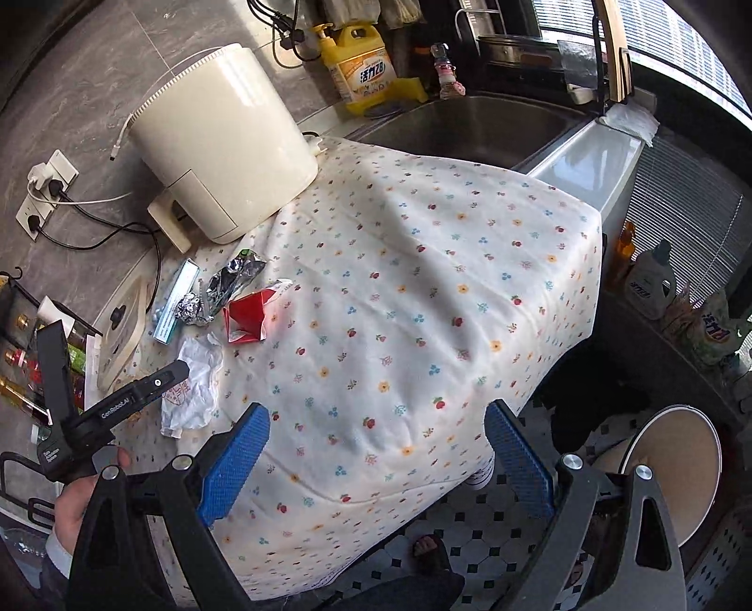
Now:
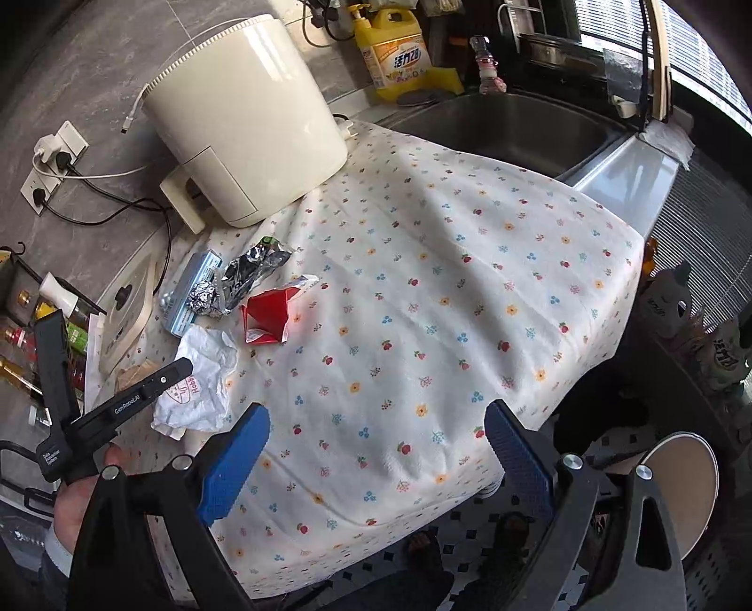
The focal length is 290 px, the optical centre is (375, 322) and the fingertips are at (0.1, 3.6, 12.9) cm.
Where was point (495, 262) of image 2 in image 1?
[448, 249]
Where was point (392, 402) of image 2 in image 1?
[357, 382]
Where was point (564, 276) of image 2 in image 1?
[516, 254]
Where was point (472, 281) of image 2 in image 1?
[426, 268]
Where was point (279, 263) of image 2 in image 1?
[257, 272]
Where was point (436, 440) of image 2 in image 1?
[398, 413]
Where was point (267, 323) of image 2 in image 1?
[247, 324]
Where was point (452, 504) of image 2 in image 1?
[438, 491]
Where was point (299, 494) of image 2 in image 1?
[278, 475]
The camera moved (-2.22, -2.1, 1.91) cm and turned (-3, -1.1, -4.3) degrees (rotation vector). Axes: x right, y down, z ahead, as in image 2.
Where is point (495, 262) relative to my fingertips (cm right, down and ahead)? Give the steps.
In image 1: (448, 249)
Lens distortion: too large to triangulate
Estimated depth ≈ 19.9 cm
Right of the camera ≈ 8.9 cm
Down from the camera ≈ -4.4 cm
Offset = (right, down, depth) − fingertips = (8.9, -4.4, 19.9) − (0.1, 3.6, 12.9) = (8.8, -8.0, 7.0) cm
Is that point where the fingertips would close? no
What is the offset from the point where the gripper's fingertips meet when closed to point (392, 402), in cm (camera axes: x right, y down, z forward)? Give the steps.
In image 1: (357, 382)
Lens distortion: small
Without the rotation = (357, 382) rotated by (3, 1.1, 4.3) degrees = (359, 365)
Disparity in y = 365 − 402 = -37 px
Pixels from centre = 365 − 322 = 43 px
Depth = (focal length × move down − pixels from centre × move ahead) / disparity = (290 × (-2.1) − 43 × 1.91) / (-37) = (-609 − 82.13) / (-37) = -691.13 / (-37) = 18.7 cm
Right of the camera = (x − centre x) × depth / focal length = (392 − 375) × 18.7 / 290 = 1.1 cm
Down from the camera = (y − centre y) × depth / focal length = (402 − 322) × 18.7 / 290 = 5.2 cm
Offset = (right, down, depth) − fingertips = (1.1, 5.2, 18.7) − (0.1, 3.6, 12.9) = (1.0, 1.6, 5.8) cm
Is that point where the fingertips would close? no
